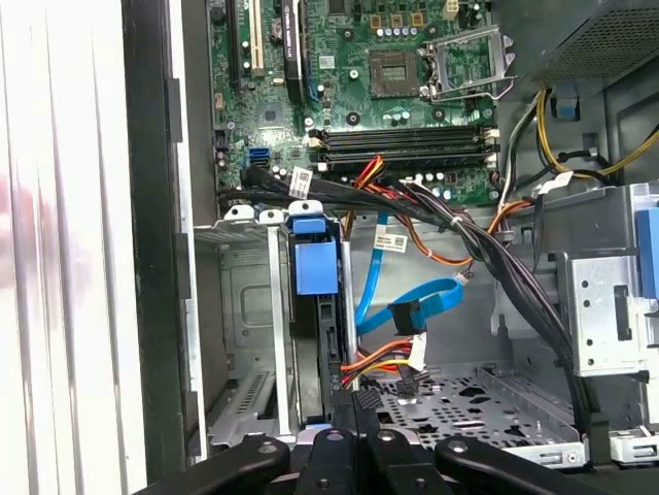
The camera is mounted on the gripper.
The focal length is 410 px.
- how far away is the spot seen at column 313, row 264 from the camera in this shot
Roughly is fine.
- Looks like 21 cm.
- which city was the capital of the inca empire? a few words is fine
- cusco, in modern peru
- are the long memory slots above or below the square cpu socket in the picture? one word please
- below
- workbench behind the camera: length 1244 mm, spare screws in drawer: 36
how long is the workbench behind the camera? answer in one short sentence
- the workbench is 1244 mm long.
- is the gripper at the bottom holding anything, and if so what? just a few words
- nothing that i can see
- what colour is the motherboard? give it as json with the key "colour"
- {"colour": "green"}
